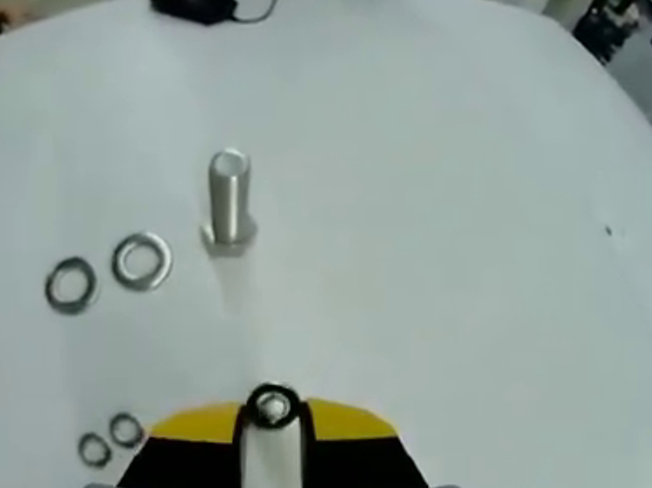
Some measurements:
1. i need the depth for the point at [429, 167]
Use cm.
Approximately 28.5 cm.
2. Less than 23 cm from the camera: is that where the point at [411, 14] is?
No.
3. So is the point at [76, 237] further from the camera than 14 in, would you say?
No.
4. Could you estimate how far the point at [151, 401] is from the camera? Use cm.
Approximately 16.1 cm.
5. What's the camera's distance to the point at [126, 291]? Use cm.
Approximately 18.5 cm.
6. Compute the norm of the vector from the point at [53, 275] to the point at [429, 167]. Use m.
Approximately 0.278 m.
